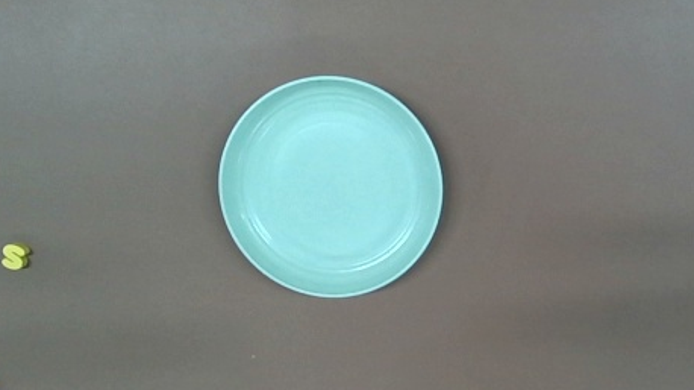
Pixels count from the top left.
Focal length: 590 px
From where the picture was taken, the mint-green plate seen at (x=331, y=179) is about 54.0 centimeters away.
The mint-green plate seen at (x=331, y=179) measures 19.9 centimeters across.
